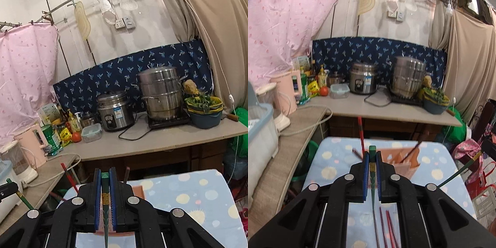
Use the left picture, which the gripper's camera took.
### How far is the pink holder at (137, 190) from me, looking through this camera? Report lengths in inches. Digits only.
13.5

### Need depth of the surface at (201, 166) from the camera. Report lengths in inches. Digits only.
33.2

### Let me know the depth of the surface at (9, 165). Report lengths in inches. Digits only.
16.8

